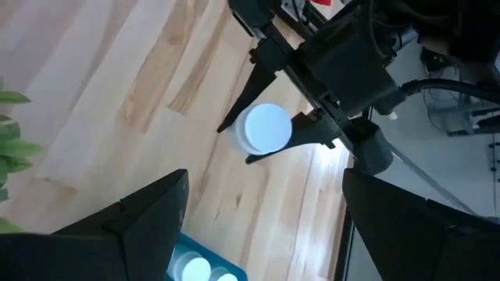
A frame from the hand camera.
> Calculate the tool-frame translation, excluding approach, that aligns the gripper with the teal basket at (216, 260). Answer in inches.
2.0 inches left / 7.8 inches down
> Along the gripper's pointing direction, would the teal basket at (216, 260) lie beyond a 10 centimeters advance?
yep
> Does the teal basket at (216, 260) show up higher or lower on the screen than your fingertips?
lower
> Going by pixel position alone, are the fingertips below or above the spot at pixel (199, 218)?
above
